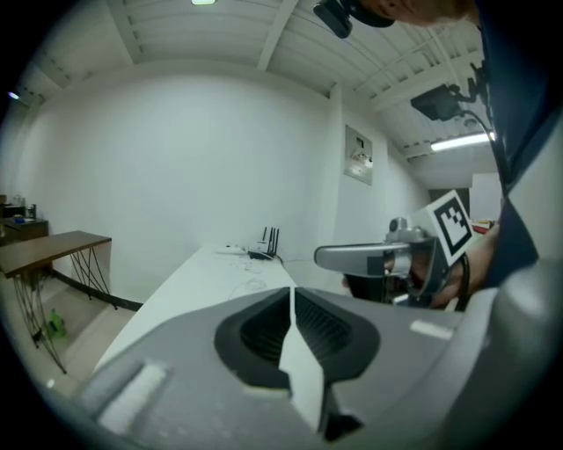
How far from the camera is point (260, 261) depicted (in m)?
0.86

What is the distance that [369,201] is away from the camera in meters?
1.29

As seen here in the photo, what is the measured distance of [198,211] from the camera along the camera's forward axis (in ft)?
3.02

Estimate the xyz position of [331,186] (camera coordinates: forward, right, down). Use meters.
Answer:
(1.196, 0.419, -0.345)

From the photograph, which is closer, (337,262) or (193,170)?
(337,262)

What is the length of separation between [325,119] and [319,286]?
181.2 cm

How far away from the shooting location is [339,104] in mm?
1099

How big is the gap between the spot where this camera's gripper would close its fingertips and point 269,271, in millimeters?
665

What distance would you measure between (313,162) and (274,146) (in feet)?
1.35

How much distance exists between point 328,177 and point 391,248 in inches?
49.63

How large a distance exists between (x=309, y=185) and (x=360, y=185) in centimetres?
53.2

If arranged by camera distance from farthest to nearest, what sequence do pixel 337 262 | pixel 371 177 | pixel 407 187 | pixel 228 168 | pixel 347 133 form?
pixel 407 187
pixel 371 177
pixel 347 133
pixel 228 168
pixel 337 262

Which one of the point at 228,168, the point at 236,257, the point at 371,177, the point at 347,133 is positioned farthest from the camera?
the point at 371,177

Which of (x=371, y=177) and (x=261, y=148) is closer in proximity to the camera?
(x=261, y=148)

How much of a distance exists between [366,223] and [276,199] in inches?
38.37

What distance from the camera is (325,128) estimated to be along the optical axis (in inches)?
49.48

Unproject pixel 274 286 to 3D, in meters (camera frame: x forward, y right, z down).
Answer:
(0.564, -0.054, 0.291)

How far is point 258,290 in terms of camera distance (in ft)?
1.70

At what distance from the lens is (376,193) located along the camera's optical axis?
1.33m

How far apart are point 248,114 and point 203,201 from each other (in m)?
0.86

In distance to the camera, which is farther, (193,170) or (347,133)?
(347,133)

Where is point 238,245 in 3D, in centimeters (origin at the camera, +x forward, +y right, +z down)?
(106.2, -40.2, 19.0)

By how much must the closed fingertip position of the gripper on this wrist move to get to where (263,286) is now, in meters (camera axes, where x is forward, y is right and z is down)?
(0.448, -0.114, 0.232)

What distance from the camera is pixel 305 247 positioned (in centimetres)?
128.5

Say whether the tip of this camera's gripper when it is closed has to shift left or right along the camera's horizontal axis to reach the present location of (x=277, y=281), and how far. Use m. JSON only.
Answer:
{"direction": "left", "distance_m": 0.054}

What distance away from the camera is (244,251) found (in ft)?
3.08

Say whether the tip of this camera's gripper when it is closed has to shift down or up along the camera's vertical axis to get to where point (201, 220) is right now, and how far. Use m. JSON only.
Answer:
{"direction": "up", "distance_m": 0.076}
